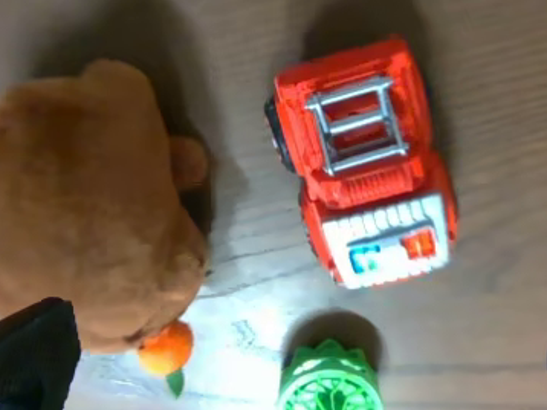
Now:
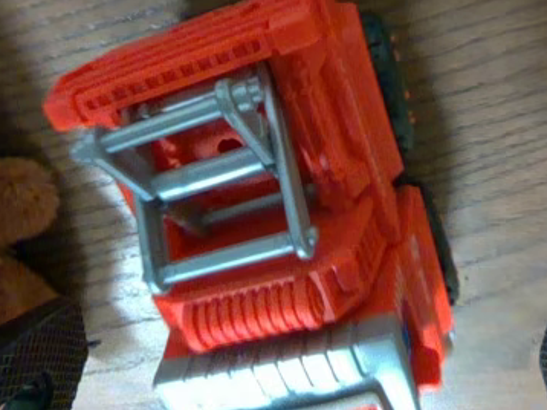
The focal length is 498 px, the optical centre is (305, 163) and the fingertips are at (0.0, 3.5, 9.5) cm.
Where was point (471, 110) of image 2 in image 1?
[461, 118]
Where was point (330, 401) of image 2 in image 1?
[409, 228]
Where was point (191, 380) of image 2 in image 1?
[340, 221]
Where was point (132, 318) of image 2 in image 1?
[237, 254]
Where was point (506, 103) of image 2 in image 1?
[481, 114]
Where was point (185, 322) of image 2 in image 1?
[340, 190]
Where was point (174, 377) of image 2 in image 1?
[331, 220]
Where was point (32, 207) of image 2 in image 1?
[197, 168]
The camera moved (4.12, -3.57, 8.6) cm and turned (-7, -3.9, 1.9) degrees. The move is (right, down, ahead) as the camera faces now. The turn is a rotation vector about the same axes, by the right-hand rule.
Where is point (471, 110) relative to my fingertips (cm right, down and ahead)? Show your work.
Match in image 1: (461, 118)
Lens distortion: small
Corrected for the turn = (461, 118) rotated by (7, 3.9, -1.9) degrees = (500, 48)
Disparity in y = 48 - 110 = -62 px
Pixels from centre = 48 - 163 = -115 px
Depth = (focal length * move down - pixels from centre * move ahead) / disparity = (498 * (-3.57) - (-115) * 8.6) / (-62) = (-1777.86 - (-989)) / (-62) = -788.86 / (-62) = 12.7 cm
Right of the camera = (x - centre x) * depth / focal length = (471 - 305) * 12.7 / 498 = 4.2 cm
Down from the camera = (y - centre y) * depth / focal length = (110 - 163) * 12.7 / 498 = -1.4 cm
From the fingertips = (right, down, depth) - fingertips = (4.2, -1.4, 12.7) - (0.0, 3.5, 9.5) = (4.2, -4.9, 3.2) cm
Would closing now pinch that exact spot? no
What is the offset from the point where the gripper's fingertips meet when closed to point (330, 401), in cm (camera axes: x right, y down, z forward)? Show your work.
Match in image 1: (409, 228)
Lens distortion: small
Corrected for the turn = (409, 228) rotated by (7, 3.9, -1.9) degrees = (445, 163)
Disparity in y = 163 - 401 = -238 px
Pixels from centre = 163 - 163 = 0 px
Depth = (focal length * move down - pixels from centre * move ahead) / disparity = (498 * (-3.57) - 0 * 8.6) / (-238) = (-1777.86 - 0) / (-238) = -1777.86 / (-238) = 7.5 cm
Right of the camera = (x - centre x) * depth / focal length = (330 - 305) * 7.5 / 498 = 0.4 cm
Down from the camera = (y - centre y) * depth / focal length = (401 - 163) * 7.5 / 498 = 3.6 cm
From the fingertips = (right, down, depth) - fingertips = (0.4, 3.6, 7.5) - (0.0, 3.5, 9.5) = (0.4, 0.1, -2.0) cm
Would closing now pinch that exact spot? yes
